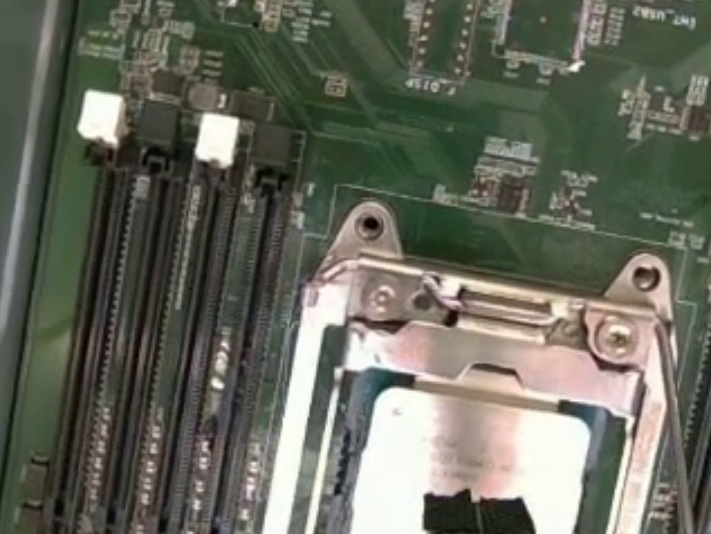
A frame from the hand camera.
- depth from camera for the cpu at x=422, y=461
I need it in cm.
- 17.7 cm.
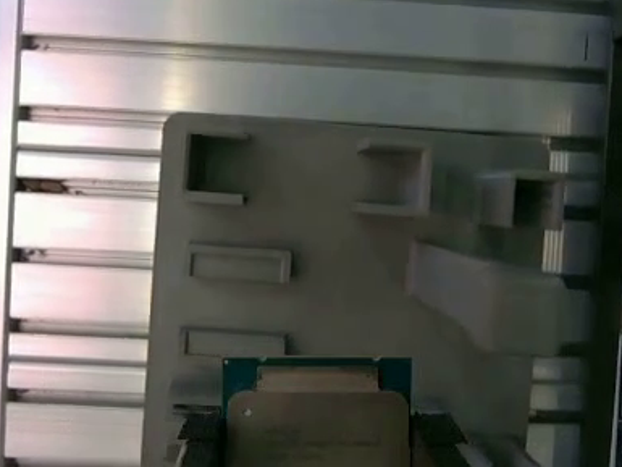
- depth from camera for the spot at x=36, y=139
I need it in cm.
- 34.7 cm.
